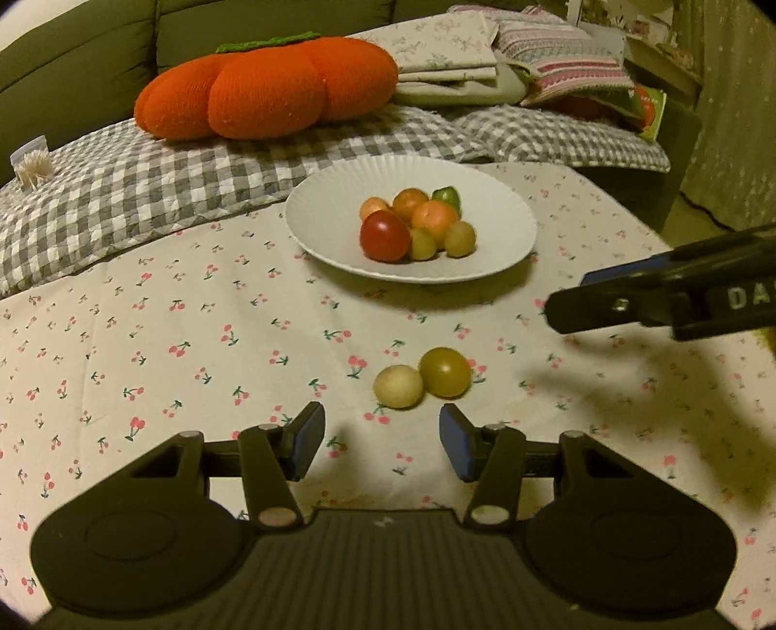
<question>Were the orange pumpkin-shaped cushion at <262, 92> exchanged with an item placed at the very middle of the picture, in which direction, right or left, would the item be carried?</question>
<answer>left</answer>
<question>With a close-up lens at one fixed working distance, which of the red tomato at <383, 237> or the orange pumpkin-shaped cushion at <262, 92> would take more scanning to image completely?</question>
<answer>the orange pumpkin-shaped cushion</answer>
